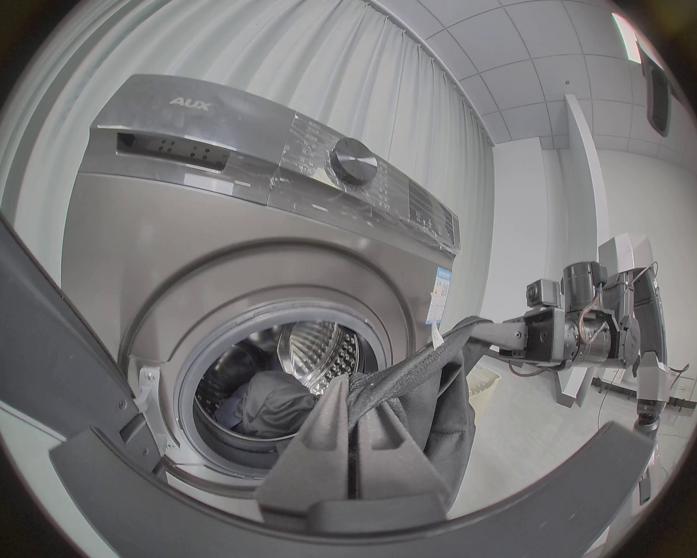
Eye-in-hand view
Prompt: Depth of the spot at pixel <359, 264> from the viewer? (Unit: cm) No need to be exact. Write numbers in words.
Response: Twenty-five centimetres

Prompt: I'm trying to figure out if the spot at pixel <504, 190> or the spot at pixel <229, 228> is closer to the camera. Which?
Response: The spot at pixel <229, 228>

Prompt: I'd like to know the distance between the spot at pixel <317, 200> and the spot at pixel <504, 190>. (Unit: cm) No need to be exact. Write numbers in words.
Response: Three hundred fifteen centimetres

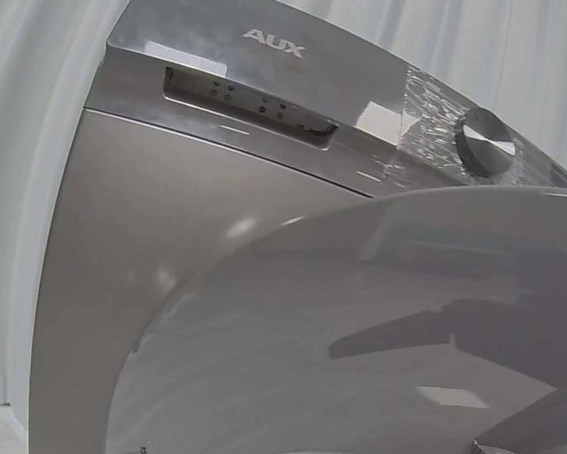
Prompt: Depth of the spot at pixel <102, 265> from the viewer? (Unit: cm) No need to be exact. Write numbers in words.
Response: Twenty-two centimetres

Prompt: I'm trying to figure out if the spot at pixel <12, 288> or the spot at pixel <84, 255> is closer to the camera. Which?
Response: The spot at pixel <84, 255>

Prompt: I'd like to know the distance between the spot at pixel <446, 45> and the spot at pixel <84, 255>. (Unit: cm) No need to be exact. Write numbers in words.
Response: One hundred nine centimetres

